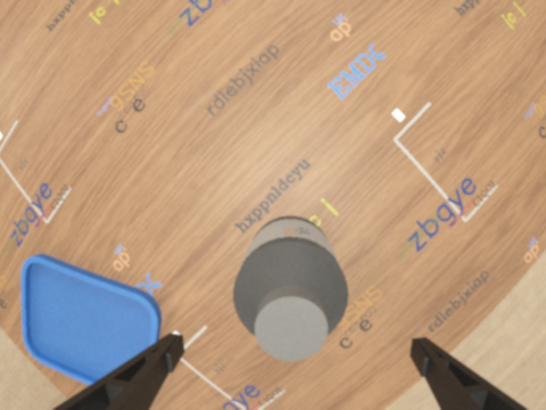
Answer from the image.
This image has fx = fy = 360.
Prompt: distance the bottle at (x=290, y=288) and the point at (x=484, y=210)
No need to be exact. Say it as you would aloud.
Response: nineteen centimetres

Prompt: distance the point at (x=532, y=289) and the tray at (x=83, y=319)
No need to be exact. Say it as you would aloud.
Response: one hundred fifty-two centimetres

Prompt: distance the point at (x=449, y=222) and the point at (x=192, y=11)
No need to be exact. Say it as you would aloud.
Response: twenty-five centimetres

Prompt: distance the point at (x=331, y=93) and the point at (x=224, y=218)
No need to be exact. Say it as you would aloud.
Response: twelve centimetres

